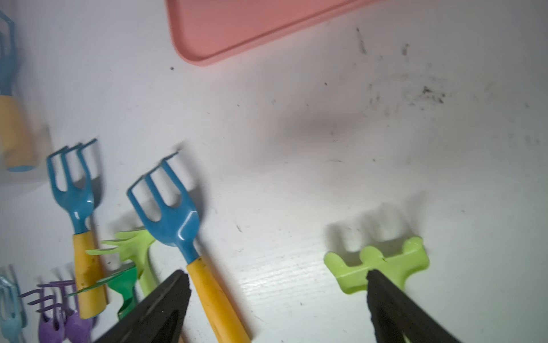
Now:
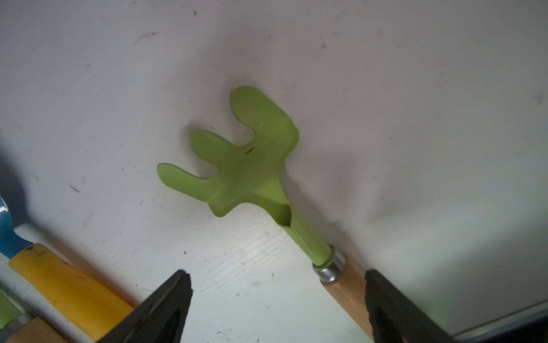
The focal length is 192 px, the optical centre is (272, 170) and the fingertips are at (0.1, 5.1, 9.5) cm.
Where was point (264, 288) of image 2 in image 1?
out of view
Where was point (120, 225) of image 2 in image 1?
[260, 265]
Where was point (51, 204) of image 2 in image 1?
[217, 231]
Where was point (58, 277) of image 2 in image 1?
[211, 287]
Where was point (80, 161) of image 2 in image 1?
[252, 214]
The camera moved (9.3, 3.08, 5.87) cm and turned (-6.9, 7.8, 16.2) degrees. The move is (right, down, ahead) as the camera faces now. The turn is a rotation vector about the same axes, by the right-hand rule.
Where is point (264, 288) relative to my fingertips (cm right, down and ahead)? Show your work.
Same point in image 1: out of view, so can't triangulate
Estimated depth: about 13.9 cm
Right of the camera: about -0.6 cm
Down from the camera: about 8.0 cm
From the fingertips = (right, down, depth) - fingertips = (-0.6, 8.0, 13.9) - (0.1, 5.1, 9.5) = (-0.7, 2.9, 4.4) cm
Would closing now pinch that exact spot? no
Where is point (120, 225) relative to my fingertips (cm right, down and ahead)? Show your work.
Same point in image 1: (260, 265)
Lens distortion: small
Corrected for the turn = (260, 265) rotated by (6.9, -7.8, -16.2) degrees = (258, 242)
Parallax in x = 258 - 120 = 138 px
Pixels from centre = 258 - 272 = -14 px
Depth = (focal length * move right - pixels from centre * move ahead) / parallax = (192 * 9.3 - (-14) * 5.87) / 138 = (1785.6 - (-82.18)) / 138 = 1867.78 / 138 = 13.5 cm
Right of the camera: about -10.7 cm
Down from the camera: about 3.7 cm
From the fingertips = (right, down, depth) - fingertips = (-10.7, 3.7, 13.5) - (0.1, 5.1, 9.5) = (-10.8, -1.4, 4.0) cm
Would closing now pinch that exact spot? no
